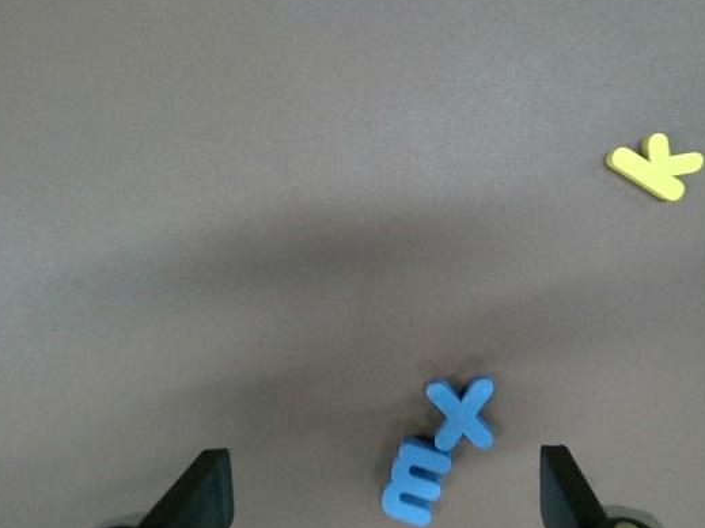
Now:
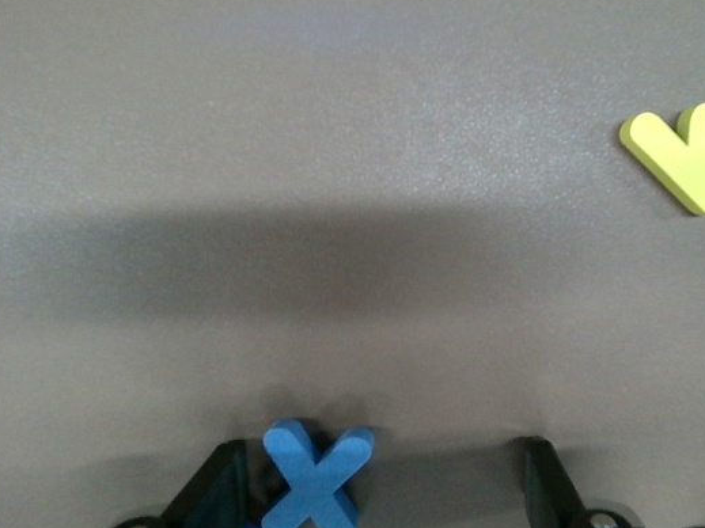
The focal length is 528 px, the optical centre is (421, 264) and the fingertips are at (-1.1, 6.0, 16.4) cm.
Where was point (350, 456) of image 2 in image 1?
[481, 391]
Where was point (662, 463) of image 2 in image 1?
[672, 359]
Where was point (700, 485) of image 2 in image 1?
[701, 368]
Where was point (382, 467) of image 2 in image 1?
[500, 396]
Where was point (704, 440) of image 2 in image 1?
[697, 340]
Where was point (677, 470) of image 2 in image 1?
[683, 362]
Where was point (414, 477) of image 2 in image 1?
[517, 400]
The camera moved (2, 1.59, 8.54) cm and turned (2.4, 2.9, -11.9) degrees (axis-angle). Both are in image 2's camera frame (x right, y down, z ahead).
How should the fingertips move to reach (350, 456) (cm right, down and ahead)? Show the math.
Match in image 1: (481, 391)
Lens distortion: small
Corrected for the turn = (481, 391) rotated by (-2.4, -2.9, 11.9) degrees = (425, 421)
Shift in x = 425 - 350 = 75 px
Pixels from centre = 425 - 421 = 4 px
Depth = (focal length * move right - pixels from centre * move ahead) / shift = (528 * 2 - 4 * 8.54) / 75 = (1056 - 34.16) / 75 = 1021.84 / 75 = 13.6 cm
Right of the camera = (x - centre x) * depth / focal length = (350 - 421) * 13.6 / 528 = -1.8 cm
Down from the camera = (y - centre y) * depth / focal length = (456 - 264) * 13.6 / 528 = 4.9 cm
From the fingertips = (right, down, depth) - fingertips = (-1.8, 4.9, 13.6) - (-1.1, 6.0, 16.4) = (-0.7, -1.1, -2.8) cm
Is that point where the fingertips would close? maybe
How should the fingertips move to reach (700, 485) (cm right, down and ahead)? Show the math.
Match in image 1: (701, 368)
Lens distortion: small
Corrected for the turn = (701, 368) rotated by (-2.4, -2.9, 11.9) degrees = (642, 441)
Shift in x = 642 - 700 = -58 px
Pixels from centre = 642 - 421 = 221 px
Depth = (focal length * move right - pixels from centre * move ahead) / shift = (528 * 2 - 221 * 8.54) / (-58) = (1056 - 1887.34) / (-58) = -831.34 / (-58) = 14.3 cm
Right of the camera ~ 7.7 cm
Down from the camera ~ 6.1 cm
From the fingertips = (right, down, depth) - fingertips = (7.7, 6.1, 14.3) - (-1.1, 6.0, 16.4) = (8.8, 0.1, -2.1) cm
Is that point where the fingertips would close? no
